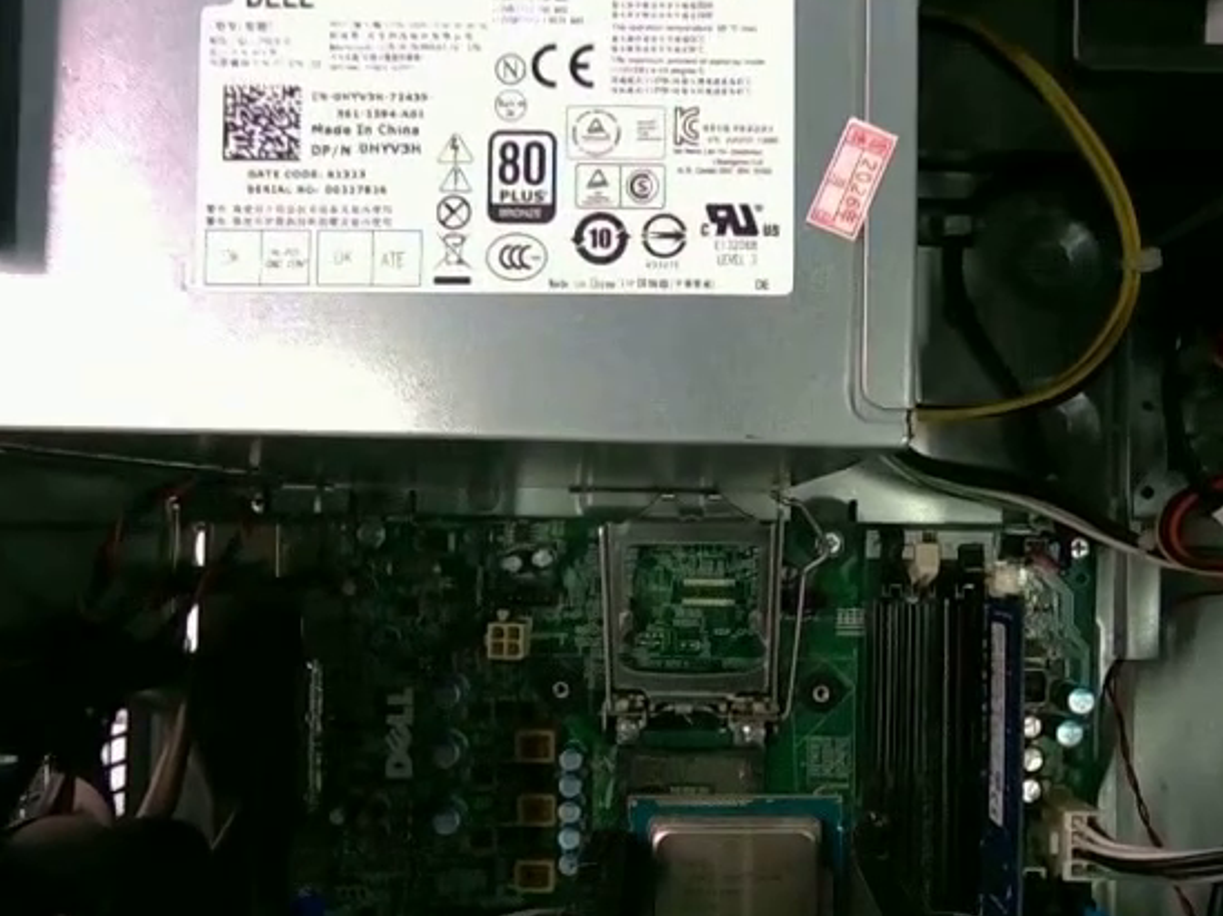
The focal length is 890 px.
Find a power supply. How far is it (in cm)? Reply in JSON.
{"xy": [533, 373], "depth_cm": 11.4}
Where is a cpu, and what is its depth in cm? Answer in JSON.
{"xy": [736, 910], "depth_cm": 14.9}
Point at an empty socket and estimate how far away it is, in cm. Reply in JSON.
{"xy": [691, 618], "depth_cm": 25.5}
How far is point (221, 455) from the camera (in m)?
0.15
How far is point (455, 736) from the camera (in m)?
0.25
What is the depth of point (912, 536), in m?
0.25
